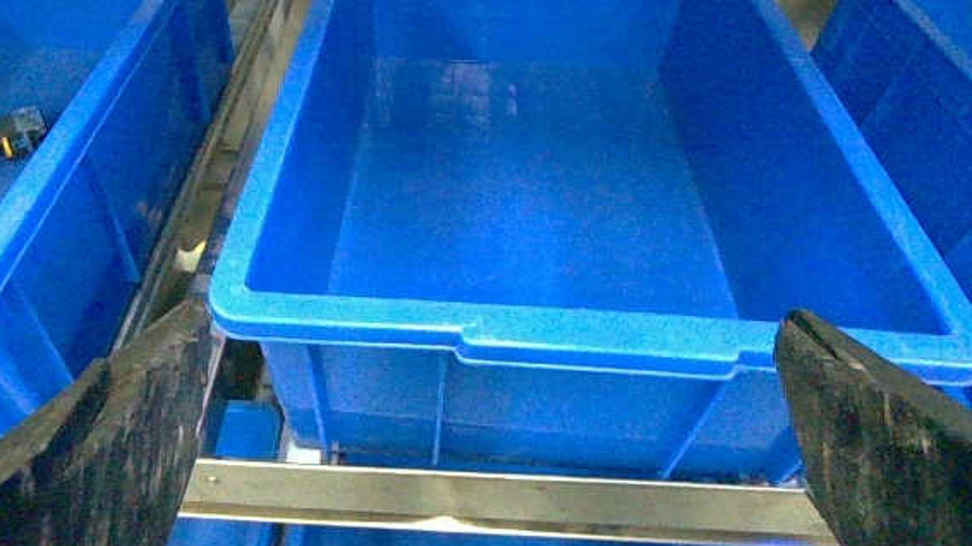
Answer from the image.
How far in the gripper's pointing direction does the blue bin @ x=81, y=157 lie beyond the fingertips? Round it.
11 inches.
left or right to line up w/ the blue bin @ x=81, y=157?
Left.
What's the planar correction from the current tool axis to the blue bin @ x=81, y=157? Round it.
8 inches to the left, 5 inches down.
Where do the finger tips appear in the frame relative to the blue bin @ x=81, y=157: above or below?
Below.
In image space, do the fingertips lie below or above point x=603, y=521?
Above.
